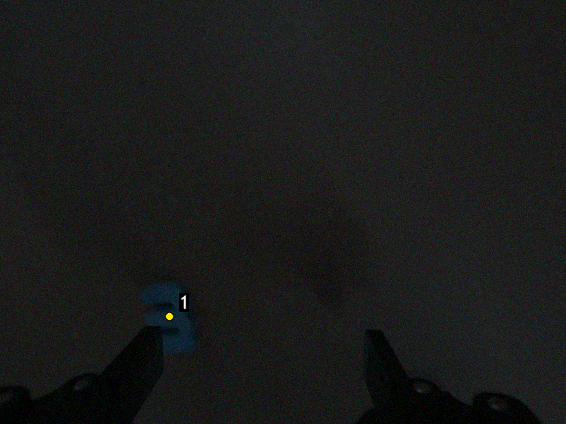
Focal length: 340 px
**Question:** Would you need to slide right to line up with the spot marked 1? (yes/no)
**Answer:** No.

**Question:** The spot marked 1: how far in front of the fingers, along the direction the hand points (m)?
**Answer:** 0.015 metres.

